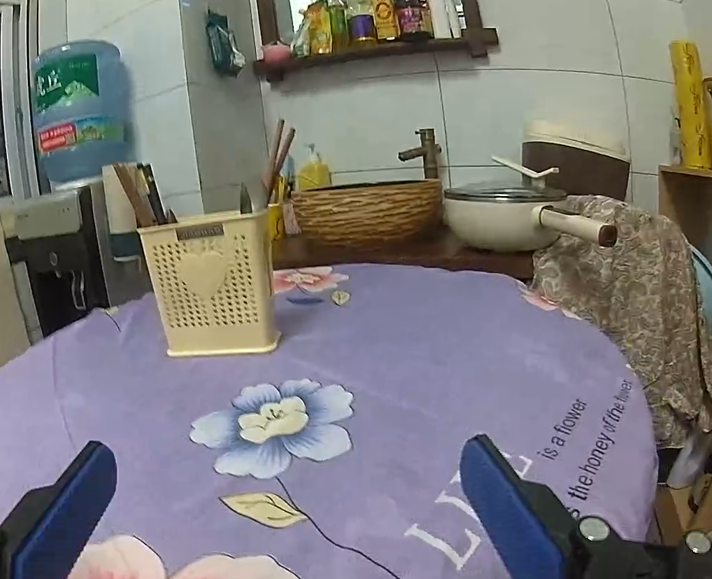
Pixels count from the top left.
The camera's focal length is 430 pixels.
Query: How far back from the lens is the point at x=492, y=362?
Result: Roughly 38.2 centimetres.
Query: From the camera's viewpoint, is the point at x=567, y=23 closer in than the point at x=307, y=478? (yes/no)
Result: no
Query: distance camera the point at x=130, y=525
Result: The depth is 20.9 centimetres.
Query: What is the depth value of the point at x=406, y=299?
Result: The camera is 59.9 centimetres from the point at x=406, y=299.
Query: How far into the scene is the point at x=119, y=478, counting from the camera?
Result: Close to 25.3 centimetres.
Query: At what distance from the camera does the point at x=22, y=454 appear?
Result: Maybe 26.5 centimetres.
